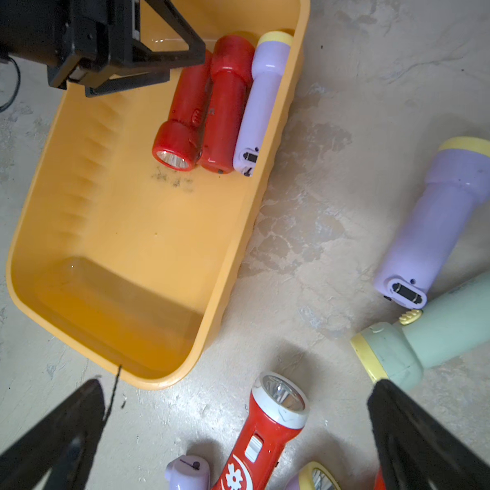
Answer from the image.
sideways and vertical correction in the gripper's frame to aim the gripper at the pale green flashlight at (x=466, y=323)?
155mm right, 42mm down
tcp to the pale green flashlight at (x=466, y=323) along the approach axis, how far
84mm
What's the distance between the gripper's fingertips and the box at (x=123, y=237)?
290mm
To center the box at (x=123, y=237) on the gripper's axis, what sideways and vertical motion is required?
145mm left, 59mm down
